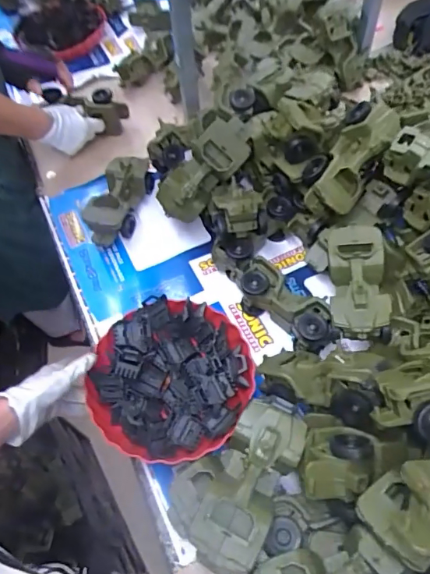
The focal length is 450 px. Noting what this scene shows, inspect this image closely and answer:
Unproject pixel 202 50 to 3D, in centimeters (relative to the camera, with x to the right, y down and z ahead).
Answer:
(-3.1, -56.1, 107.4)

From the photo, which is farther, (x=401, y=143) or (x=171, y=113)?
(x=171, y=113)

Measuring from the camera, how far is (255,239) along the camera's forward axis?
0.765m

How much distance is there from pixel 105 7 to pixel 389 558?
4.455 ft

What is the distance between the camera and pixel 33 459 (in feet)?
3.461

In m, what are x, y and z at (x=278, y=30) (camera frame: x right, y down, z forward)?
(0.153, -0.615, 1.088)

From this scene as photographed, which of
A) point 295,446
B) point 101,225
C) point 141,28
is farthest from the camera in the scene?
point 141,28

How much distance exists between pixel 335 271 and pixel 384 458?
26.9cm

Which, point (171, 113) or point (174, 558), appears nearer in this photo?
point (174, 558)

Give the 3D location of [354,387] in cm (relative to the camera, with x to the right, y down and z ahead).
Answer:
(17.0, 12.3, 55.2)

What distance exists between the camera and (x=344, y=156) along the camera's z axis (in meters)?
0.715

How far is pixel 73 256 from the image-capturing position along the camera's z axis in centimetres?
83.3

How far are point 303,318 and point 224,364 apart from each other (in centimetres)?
13.8

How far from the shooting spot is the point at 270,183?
2.715 feet

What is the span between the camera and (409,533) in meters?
0.359

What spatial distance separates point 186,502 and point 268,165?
22.73 inches

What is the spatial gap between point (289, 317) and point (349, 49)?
631 mm

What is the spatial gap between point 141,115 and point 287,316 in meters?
0.603

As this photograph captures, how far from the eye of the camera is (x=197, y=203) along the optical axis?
756 mm

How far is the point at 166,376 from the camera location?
2.300 feet

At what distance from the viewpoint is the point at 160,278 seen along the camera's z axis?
81.1 cm

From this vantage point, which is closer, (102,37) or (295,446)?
(295,446)

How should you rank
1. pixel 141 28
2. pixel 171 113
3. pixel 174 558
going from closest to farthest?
pixel 174 558 → pixel 171 113 → pixel 141 28
